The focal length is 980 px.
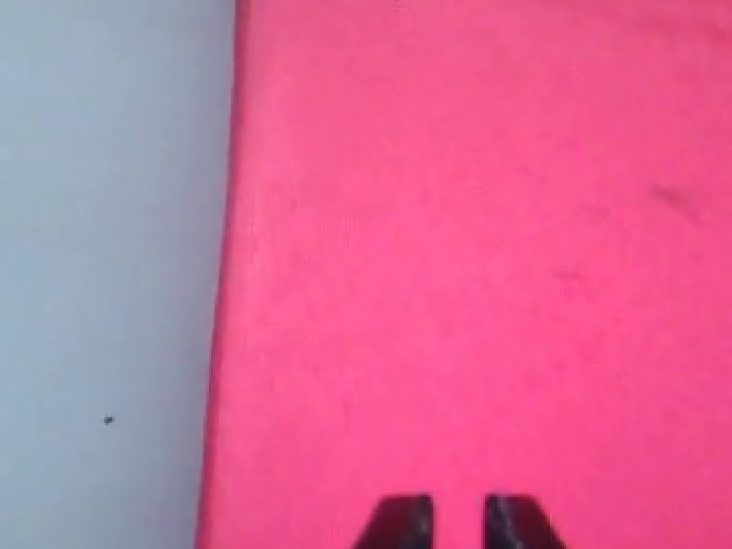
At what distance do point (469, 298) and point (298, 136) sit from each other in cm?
4.8

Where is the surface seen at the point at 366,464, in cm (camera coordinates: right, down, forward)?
(0.0, 3.8, 19.6)

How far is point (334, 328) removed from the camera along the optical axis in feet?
0.648

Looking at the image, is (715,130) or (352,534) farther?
(715,130)

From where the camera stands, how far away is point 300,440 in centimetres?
19.4

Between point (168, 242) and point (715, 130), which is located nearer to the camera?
point (168, 242)

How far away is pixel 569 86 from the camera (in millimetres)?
211

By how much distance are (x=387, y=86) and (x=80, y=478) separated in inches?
3.82

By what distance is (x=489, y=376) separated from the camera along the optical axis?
0.202m

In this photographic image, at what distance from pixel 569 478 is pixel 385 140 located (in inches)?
3.15

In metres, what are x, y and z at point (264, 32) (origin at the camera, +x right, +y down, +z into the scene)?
(-0.020, -0.048, 0.201)

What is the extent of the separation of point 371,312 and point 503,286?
1.12 inches

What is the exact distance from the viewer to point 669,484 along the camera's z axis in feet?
0.675

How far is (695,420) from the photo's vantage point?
0.682ft

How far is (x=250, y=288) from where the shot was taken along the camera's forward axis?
196 mm

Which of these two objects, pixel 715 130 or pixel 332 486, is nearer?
pixel 332 486

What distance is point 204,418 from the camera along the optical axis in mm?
192

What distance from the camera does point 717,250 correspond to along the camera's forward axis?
21.3 centimetres

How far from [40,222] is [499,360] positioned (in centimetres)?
9.3

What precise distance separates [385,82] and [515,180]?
0.034 meters

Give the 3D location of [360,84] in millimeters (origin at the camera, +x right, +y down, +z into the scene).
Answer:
(-1, -39, 203)
